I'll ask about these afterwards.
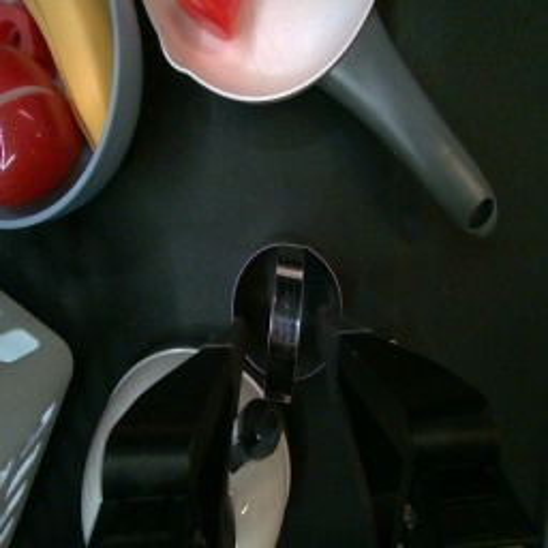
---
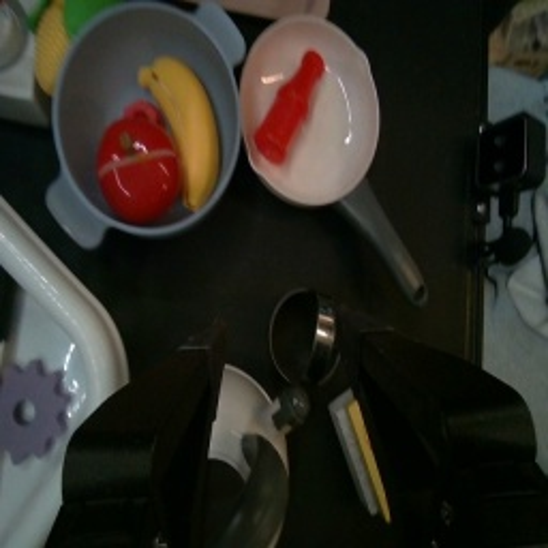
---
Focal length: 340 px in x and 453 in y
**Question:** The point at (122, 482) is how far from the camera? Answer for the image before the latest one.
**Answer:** Roughly 6.8 cm

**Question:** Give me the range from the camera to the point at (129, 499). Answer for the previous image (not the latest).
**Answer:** Roughly 6.9 cm

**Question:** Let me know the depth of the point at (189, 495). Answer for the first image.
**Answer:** Roughly 6.9 cm

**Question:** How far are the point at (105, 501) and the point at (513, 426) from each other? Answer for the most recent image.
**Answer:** Roughly 8.7 cm

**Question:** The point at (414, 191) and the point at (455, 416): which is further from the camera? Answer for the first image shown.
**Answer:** The point at (414, 191)

